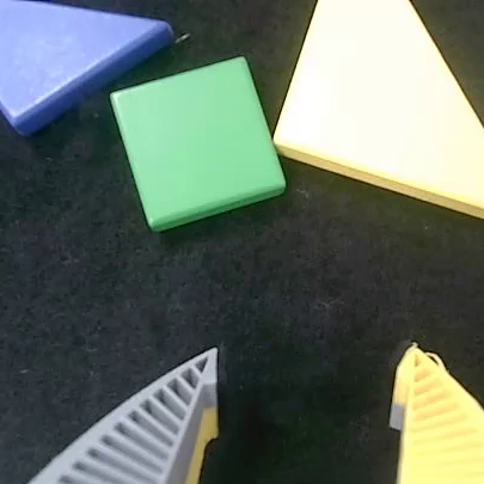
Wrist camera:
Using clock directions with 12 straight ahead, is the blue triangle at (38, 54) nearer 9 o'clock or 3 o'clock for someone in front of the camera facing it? 3 o'clock
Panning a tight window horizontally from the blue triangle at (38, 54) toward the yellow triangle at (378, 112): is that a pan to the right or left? right
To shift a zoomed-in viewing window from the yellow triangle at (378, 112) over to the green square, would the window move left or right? left
